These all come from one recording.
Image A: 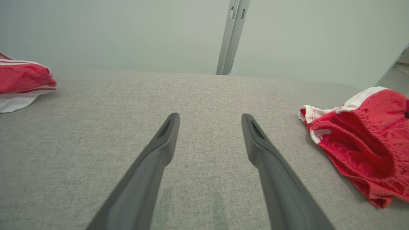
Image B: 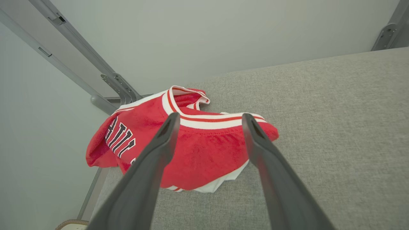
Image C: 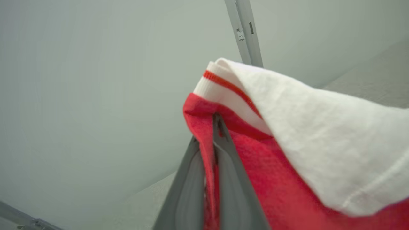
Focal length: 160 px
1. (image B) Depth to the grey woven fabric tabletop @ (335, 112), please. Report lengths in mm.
about 177mm
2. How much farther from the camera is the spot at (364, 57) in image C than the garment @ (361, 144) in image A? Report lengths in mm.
474mm
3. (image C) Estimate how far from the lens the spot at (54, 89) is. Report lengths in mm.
about 407mm
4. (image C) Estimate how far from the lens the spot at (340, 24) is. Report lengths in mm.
about 564mm
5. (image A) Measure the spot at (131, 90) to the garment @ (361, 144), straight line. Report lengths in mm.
about 342mm
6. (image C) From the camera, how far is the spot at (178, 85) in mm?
about 497mm
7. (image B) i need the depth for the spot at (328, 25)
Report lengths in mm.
about 427mm
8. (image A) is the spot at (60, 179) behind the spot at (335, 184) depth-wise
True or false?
false
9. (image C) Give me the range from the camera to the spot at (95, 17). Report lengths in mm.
about 368mm
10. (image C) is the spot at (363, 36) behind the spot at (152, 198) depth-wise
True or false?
true
